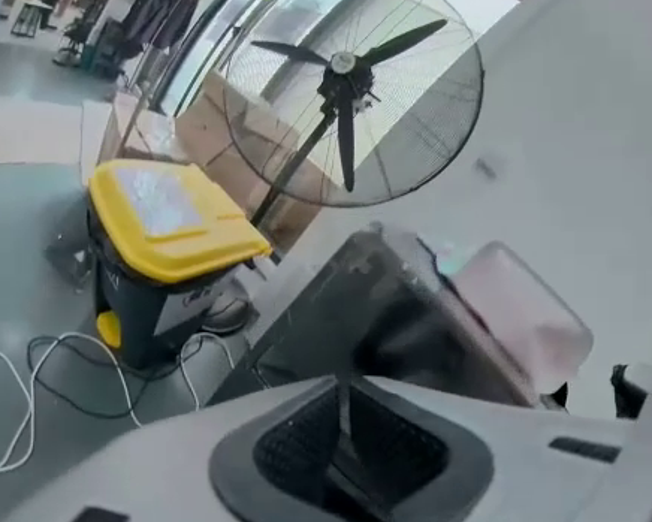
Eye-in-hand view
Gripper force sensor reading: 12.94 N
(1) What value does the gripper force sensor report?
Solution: 12.94 N
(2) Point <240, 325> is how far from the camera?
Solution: 1017 mm.
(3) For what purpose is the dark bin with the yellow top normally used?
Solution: It is normally used for collecting waste.
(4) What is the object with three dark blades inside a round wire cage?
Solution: A fan
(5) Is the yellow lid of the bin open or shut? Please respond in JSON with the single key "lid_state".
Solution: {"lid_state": "shut"}
